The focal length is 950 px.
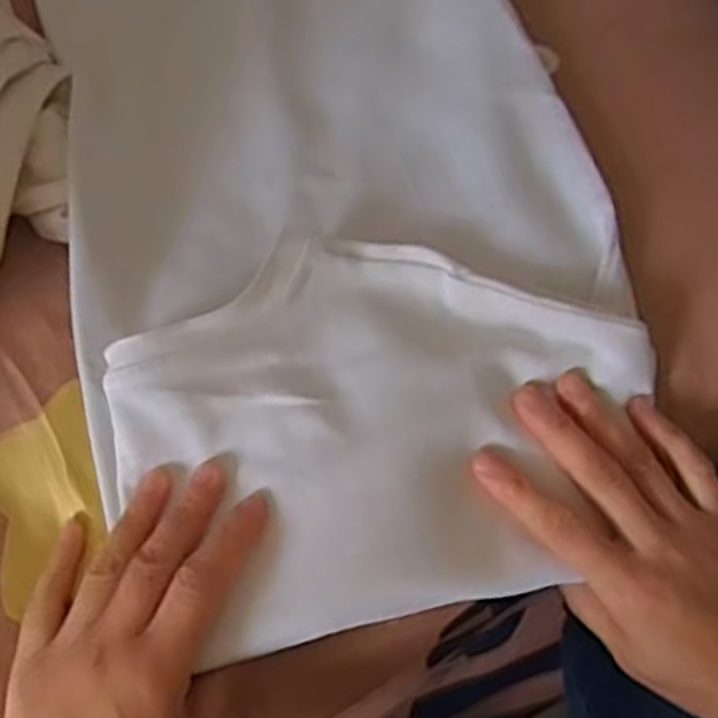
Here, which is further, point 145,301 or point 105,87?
point 105,87

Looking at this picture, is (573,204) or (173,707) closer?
(173,707)

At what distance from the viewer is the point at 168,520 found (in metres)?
0.394

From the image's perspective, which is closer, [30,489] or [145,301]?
[30,489]

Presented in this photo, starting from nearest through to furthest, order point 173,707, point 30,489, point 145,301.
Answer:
point 173,707
point 30,489
point 145,301

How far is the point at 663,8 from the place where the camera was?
56.5 centimetres

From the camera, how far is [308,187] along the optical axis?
50.3 cm

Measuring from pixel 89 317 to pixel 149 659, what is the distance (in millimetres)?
170

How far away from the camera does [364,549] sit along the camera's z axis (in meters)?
0.398

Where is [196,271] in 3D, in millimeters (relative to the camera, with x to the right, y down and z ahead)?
(-81, -43, 471)

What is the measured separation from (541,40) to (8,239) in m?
0.310

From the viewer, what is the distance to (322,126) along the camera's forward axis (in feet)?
1.715

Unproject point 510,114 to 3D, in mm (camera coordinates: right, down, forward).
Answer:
(76, -124, 511)

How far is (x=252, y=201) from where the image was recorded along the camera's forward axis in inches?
19.61

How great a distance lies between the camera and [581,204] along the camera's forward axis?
1.579 ft

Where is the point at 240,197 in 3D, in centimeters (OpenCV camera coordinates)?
(-6.2, -8.3, 50.0)

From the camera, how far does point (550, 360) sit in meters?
0.448

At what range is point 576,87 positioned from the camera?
0.538 metres

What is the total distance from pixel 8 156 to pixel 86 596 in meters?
0.222

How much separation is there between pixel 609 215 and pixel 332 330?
146 millimetres

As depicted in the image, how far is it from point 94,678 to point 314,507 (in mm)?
114

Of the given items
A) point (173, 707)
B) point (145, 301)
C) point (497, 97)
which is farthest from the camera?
point (497, 97)

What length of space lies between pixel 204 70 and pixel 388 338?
20.8cm
